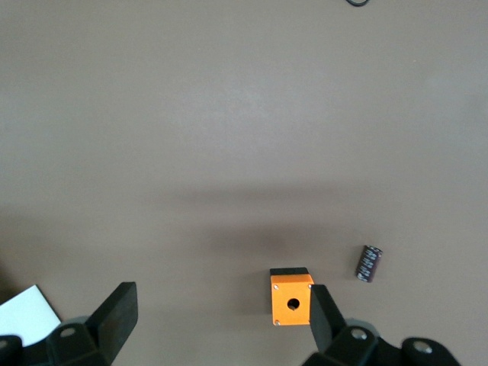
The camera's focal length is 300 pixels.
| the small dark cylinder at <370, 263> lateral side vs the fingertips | right |
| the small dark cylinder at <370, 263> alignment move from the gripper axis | right 24.0 centimeters / down 12.7 centimeters |
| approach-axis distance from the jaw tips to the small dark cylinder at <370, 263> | 35.6 centimeters |
